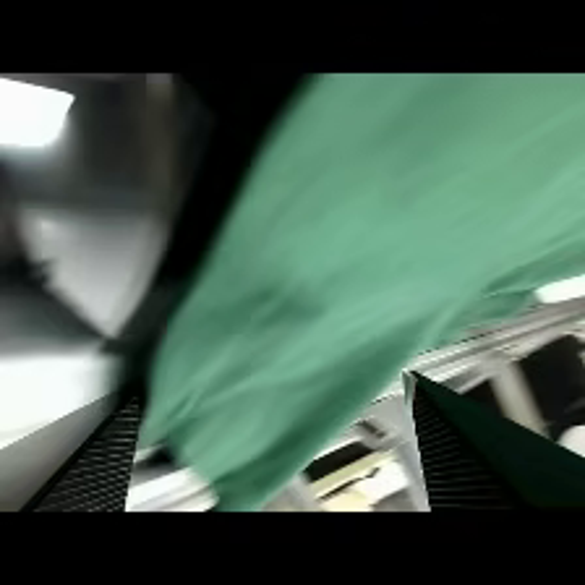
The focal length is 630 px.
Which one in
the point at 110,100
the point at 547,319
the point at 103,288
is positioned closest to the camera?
the point at 110,100

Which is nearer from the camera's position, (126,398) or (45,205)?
(45,205)

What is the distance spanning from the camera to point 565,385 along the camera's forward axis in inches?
24.96

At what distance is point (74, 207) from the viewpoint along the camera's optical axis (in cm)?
11.0

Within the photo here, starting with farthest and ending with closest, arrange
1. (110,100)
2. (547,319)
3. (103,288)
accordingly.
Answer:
(547,319) → (103,288) → (110,100)

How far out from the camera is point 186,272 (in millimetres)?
147

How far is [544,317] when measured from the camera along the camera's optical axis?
59.8cm

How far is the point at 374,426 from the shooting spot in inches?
15.10

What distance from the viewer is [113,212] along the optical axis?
11.7 centimetres

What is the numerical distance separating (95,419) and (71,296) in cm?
2.7

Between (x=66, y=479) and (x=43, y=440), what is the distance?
0.016 meters

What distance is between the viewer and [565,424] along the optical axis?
632 millimetres

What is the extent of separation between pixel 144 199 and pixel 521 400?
451 mm

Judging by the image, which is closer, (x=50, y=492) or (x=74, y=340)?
(x=50, y=492)

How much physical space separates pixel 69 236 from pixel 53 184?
0.014 metres

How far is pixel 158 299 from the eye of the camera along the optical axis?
0.494ft

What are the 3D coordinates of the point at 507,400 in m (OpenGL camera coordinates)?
(0.188, -0.079, -0.500)

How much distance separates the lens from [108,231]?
120 millimetres

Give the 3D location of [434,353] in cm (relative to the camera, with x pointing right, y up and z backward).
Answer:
(11.6, -3.7, -44.7)

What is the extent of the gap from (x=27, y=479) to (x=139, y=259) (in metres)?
0.049

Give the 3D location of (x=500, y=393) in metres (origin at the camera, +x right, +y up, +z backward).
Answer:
(0.184, -0.073, -0.507)

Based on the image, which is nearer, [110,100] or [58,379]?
[110,100]
